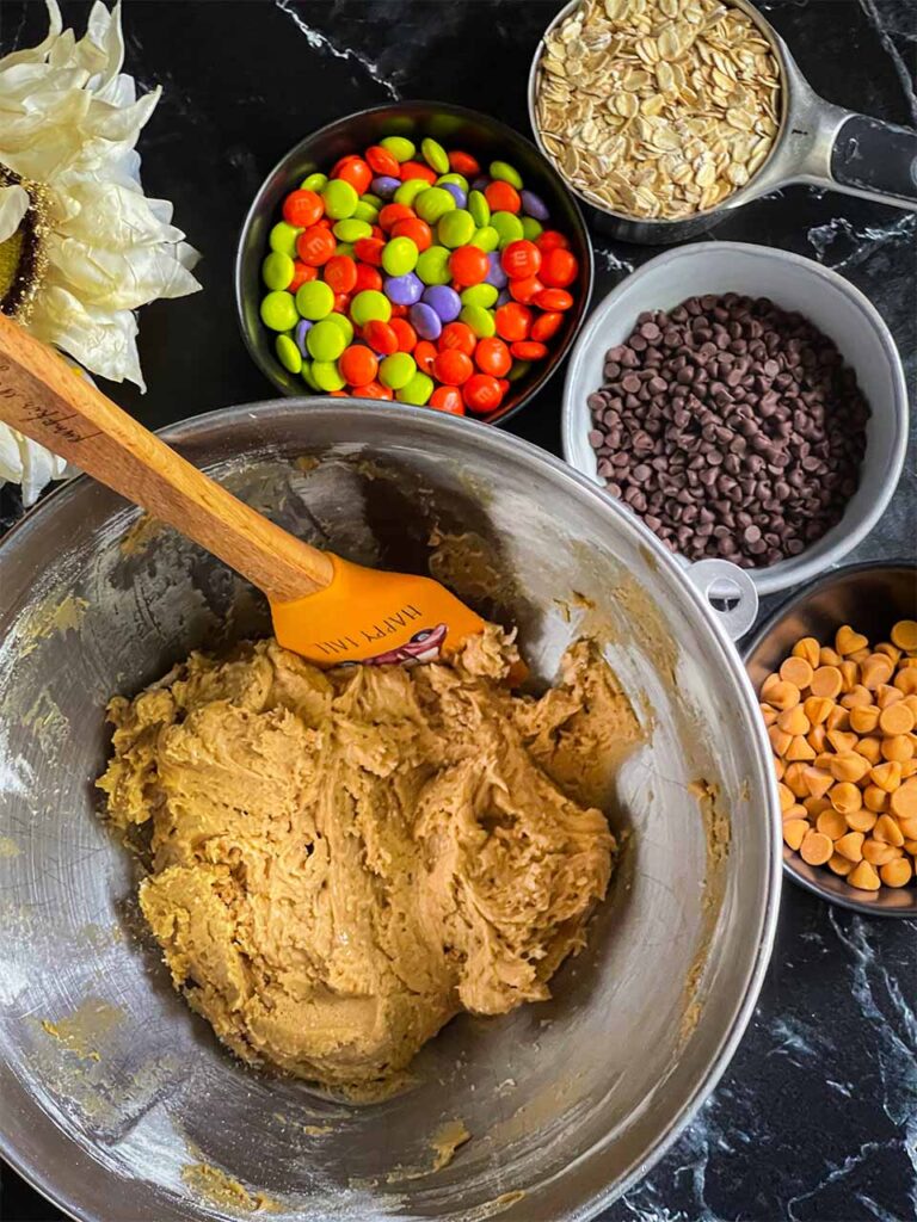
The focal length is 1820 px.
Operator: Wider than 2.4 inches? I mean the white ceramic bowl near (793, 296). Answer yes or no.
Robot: Yes.
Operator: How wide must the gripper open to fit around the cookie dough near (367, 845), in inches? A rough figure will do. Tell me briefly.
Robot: About 6 inches across.
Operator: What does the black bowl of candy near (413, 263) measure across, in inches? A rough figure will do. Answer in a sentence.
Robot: I'd estimate 5 inches.
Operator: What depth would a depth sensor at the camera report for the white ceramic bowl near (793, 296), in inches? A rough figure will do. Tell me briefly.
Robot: Around 24 inches.
